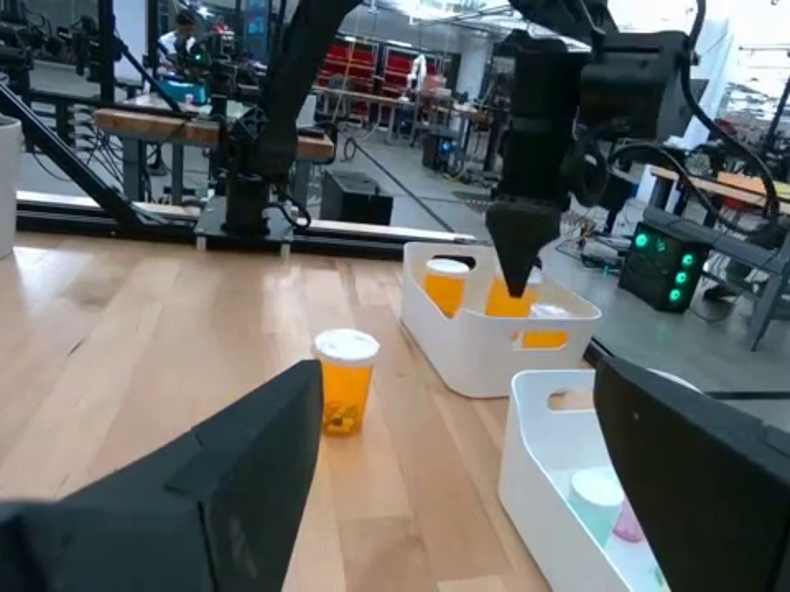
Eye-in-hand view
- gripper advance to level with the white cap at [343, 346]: 0.24 m
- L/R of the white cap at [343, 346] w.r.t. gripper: left
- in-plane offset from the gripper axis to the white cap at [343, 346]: left: 0.07 m; down: 0.11 m
